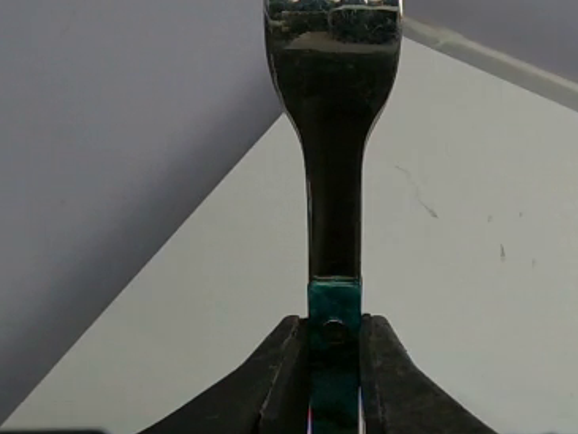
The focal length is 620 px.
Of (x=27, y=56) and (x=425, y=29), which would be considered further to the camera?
(x=425, y=29)

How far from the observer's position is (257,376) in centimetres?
10.3

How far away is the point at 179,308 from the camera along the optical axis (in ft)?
1.193

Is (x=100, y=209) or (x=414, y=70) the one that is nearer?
(x=100, y=209)

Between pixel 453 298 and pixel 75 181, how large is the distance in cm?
21.7

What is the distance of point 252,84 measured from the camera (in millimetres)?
436

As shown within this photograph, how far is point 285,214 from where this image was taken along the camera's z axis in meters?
0.395

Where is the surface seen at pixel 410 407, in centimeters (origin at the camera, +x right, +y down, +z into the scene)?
(1.7, 2.7, 8.5)

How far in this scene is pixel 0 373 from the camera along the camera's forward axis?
35.0 cm

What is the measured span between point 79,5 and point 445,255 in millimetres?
233

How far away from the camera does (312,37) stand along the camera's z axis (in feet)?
0.365

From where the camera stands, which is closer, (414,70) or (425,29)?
(414,70)

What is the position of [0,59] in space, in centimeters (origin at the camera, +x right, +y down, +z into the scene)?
(-11.7, -6.4, 27.0)

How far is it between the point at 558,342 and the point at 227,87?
25.8 centimetres

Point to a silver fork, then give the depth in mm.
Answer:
(333, 45), 111 mm

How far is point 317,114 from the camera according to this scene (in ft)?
0.381

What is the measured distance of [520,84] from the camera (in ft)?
1.506
